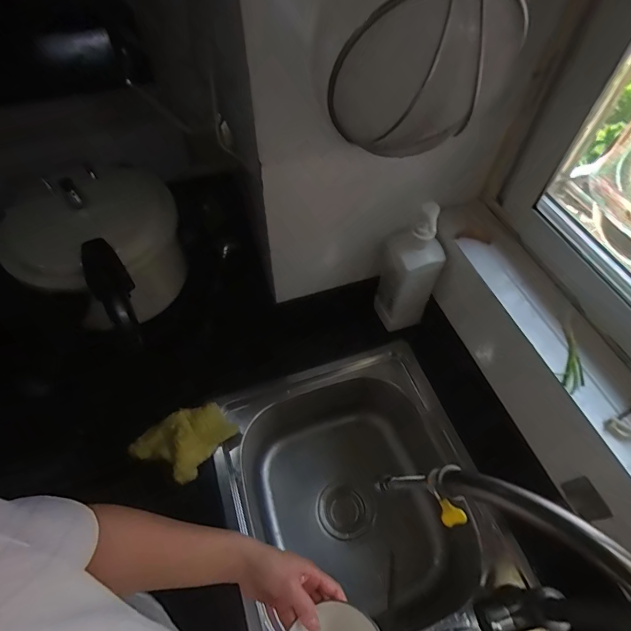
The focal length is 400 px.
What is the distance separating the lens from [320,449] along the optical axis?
2.863 ft

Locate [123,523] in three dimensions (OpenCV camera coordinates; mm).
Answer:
(-214, 232, 441)

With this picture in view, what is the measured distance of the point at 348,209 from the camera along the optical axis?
64.5cm

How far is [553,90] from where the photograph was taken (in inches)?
20.47

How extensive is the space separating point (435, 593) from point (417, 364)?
403mm

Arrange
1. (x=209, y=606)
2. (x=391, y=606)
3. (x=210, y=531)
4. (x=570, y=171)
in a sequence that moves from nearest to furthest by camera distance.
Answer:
1. (x=210, y=531)
2. (x=209, y=606)
3. (x=391, y=606)
4. (x=570, y=171)

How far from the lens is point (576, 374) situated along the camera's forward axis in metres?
0.50

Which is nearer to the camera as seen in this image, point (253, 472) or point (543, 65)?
point (543, 65)

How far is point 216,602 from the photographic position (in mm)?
610

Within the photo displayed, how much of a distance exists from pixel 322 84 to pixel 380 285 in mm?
417

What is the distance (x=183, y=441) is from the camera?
0.65 m

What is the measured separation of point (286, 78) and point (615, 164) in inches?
25.06

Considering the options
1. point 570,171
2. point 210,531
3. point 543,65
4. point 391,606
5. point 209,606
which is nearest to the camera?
point 210,531

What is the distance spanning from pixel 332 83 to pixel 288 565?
53.0 centimetres

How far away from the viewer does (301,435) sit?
879 mm

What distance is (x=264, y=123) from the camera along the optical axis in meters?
0.45

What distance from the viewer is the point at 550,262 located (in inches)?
23.28

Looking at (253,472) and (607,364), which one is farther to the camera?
(253,472)

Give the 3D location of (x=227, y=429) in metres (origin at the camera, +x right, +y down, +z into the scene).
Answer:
(-0.152, 0.197, 0.684)

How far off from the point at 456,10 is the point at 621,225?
57.0 cm

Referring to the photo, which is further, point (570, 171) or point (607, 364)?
point (570, 171)

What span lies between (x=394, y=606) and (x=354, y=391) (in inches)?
15.26

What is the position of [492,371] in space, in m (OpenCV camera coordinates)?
(0.301, 0.096, 0.670)
